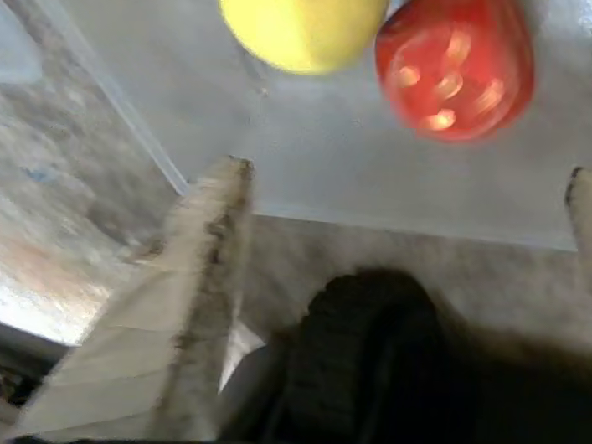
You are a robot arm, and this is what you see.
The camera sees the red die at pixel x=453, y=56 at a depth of 17.9 cm.
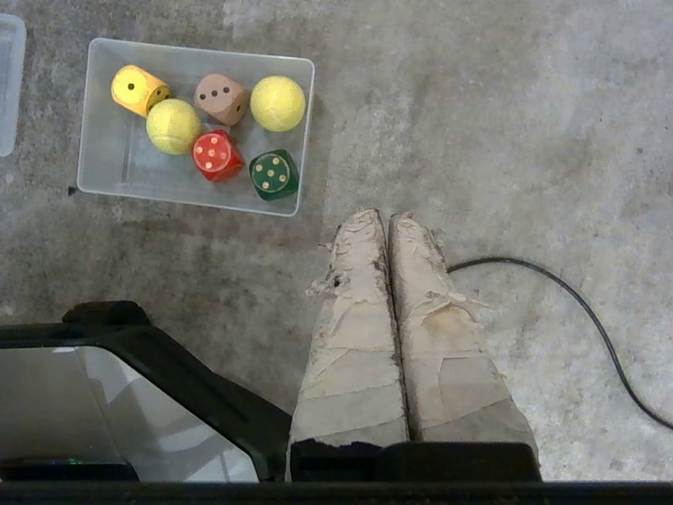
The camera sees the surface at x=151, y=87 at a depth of 55.1 cm.
